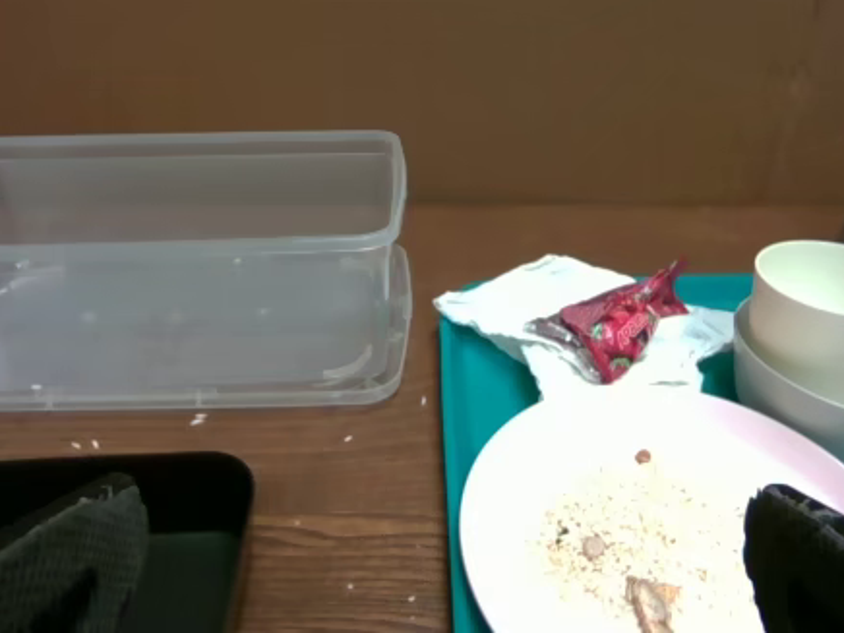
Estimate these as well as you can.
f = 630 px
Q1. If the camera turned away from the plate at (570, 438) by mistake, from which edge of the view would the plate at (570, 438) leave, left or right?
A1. Right

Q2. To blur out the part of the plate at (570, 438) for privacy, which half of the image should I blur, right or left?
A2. Right

